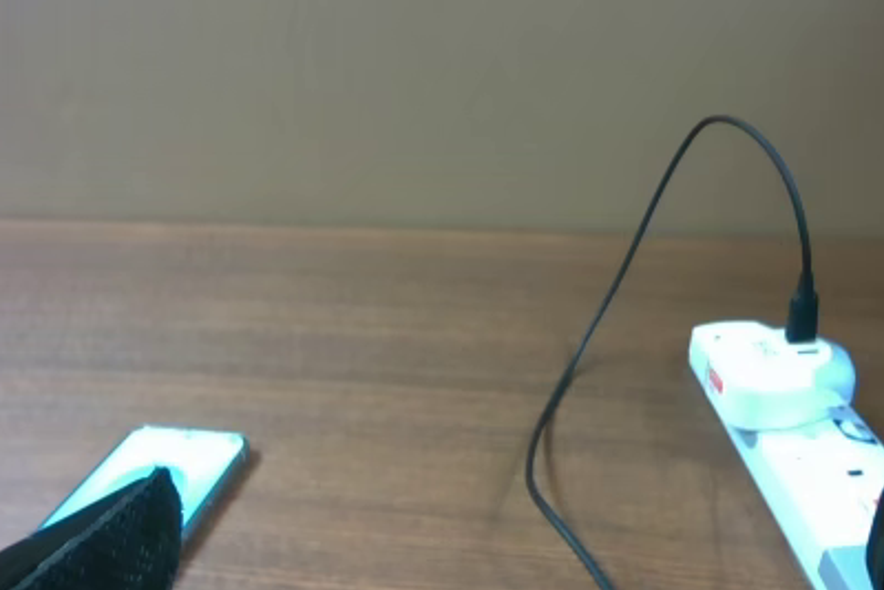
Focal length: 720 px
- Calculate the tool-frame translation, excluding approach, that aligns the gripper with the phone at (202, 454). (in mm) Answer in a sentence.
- It's 168 millimetres left and 176 millimetres down in the gripper's frame.
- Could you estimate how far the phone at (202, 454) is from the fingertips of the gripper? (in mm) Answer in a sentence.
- Distance is 326 millimetres.
